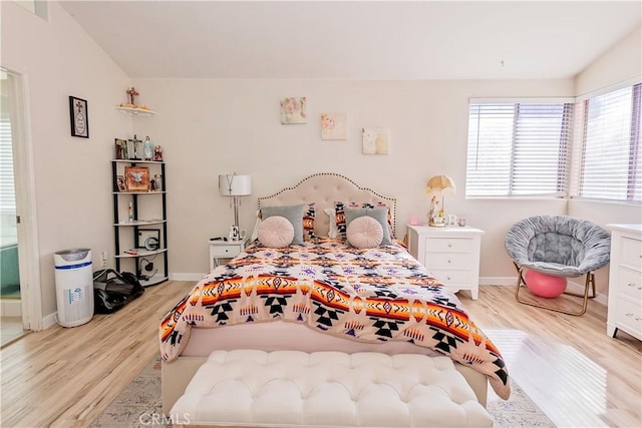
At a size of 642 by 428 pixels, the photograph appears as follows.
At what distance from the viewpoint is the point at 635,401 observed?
6.65 ft

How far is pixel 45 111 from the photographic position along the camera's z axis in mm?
3045

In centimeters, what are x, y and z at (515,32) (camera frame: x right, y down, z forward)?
(183, -171, 336)

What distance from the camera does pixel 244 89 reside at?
13.8ft

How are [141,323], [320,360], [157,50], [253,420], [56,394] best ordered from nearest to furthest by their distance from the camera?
[253,420], [320,360], [56,394], [141,323], [157,50]

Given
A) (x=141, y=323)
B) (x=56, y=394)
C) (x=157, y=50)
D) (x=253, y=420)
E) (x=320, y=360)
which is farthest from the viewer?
(x=157, y=50)

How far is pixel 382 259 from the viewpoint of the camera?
296 centimetres

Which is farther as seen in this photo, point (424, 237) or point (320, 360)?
point (424, 237)

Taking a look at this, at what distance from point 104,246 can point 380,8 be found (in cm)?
366

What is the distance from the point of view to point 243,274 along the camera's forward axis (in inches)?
82.7

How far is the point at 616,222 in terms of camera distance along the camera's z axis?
3.48m

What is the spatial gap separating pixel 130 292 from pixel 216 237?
1078 millimetres

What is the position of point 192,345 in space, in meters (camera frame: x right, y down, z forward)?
(-0.68, 0.70, 1.89)

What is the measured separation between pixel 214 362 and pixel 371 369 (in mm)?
743

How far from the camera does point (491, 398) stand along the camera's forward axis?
2080mm

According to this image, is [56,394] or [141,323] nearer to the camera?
[56,394]

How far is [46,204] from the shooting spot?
3068 mm

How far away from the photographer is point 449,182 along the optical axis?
13.0 ft

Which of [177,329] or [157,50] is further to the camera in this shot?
[157,50]

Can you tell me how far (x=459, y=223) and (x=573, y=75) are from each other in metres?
2.10

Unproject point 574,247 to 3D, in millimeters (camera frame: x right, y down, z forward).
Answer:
(2636, 345, 3711)

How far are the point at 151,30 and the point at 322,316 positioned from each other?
3237 millimetres

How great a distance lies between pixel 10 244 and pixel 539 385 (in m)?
4.44
